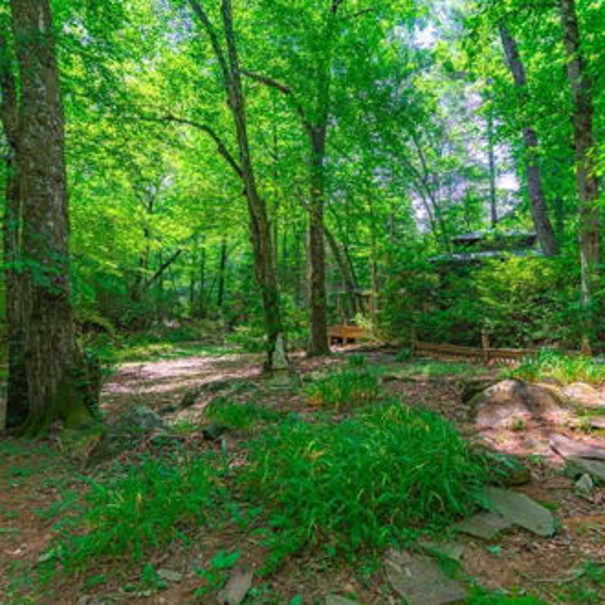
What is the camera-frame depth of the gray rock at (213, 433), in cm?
376.0
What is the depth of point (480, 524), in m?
2.057
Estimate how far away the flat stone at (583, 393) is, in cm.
401.2
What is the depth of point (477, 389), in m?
4.379
